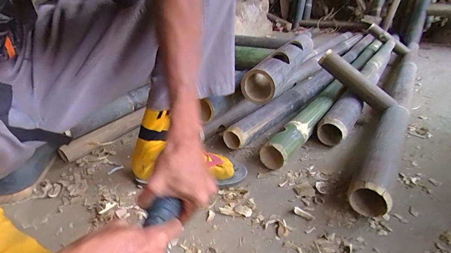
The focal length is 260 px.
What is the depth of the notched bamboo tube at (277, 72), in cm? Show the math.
Opposite edges: (307, 31), (248, 100)
Physical size ≈ 24.2 cm
Size in the image = √((307 - 248)² + (100 - 31)²) = 91 px
Distance = focal length · physical size / size in the image = 260 · 24.2 / 91 = 69.1 cm
